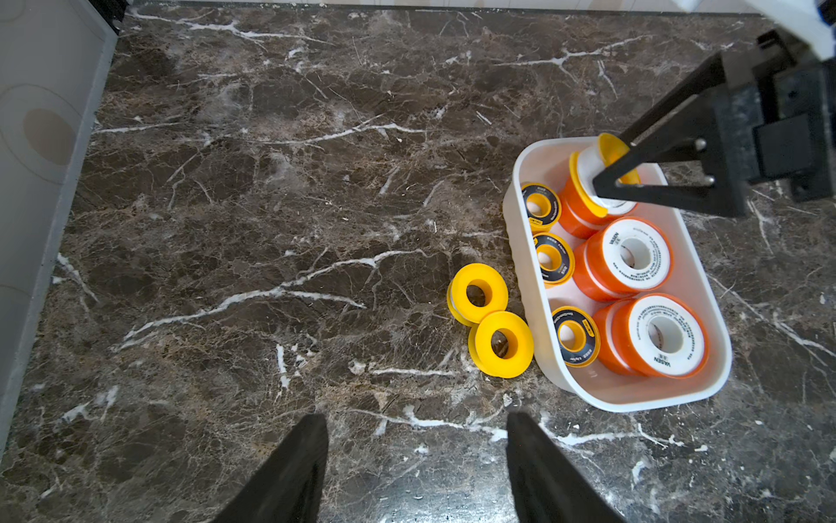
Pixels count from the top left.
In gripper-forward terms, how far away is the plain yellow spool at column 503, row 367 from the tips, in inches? 5.5 inches
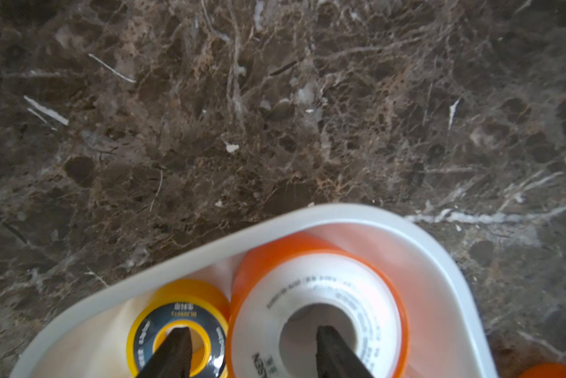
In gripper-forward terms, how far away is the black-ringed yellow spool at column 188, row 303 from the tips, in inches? 0.9 inches
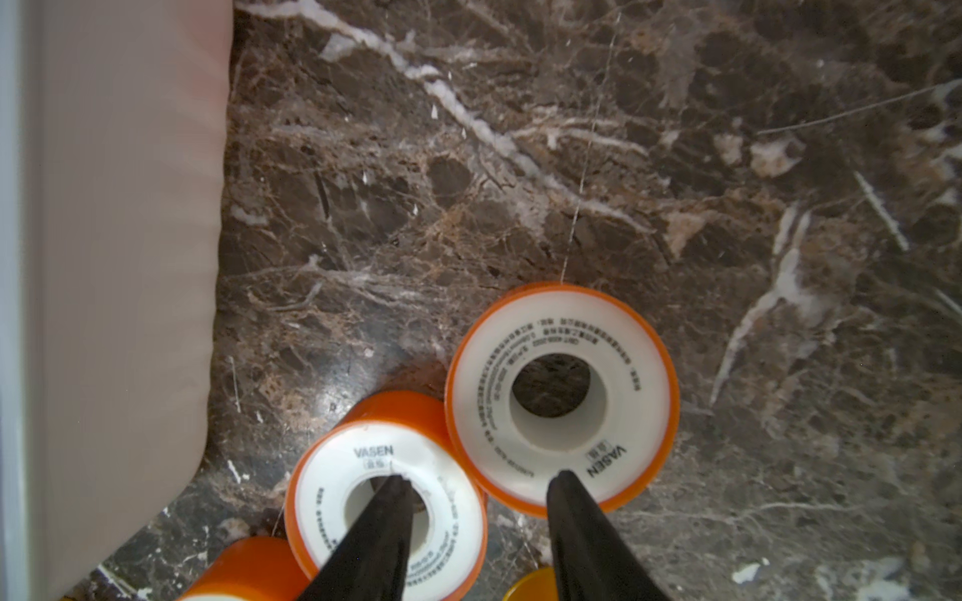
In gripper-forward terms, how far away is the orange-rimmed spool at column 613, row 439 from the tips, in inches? 0.7 inches
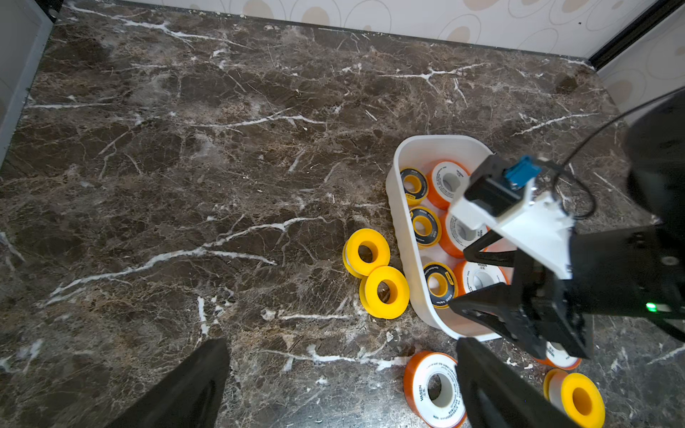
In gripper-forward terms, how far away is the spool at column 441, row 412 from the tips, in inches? 3.2 inches
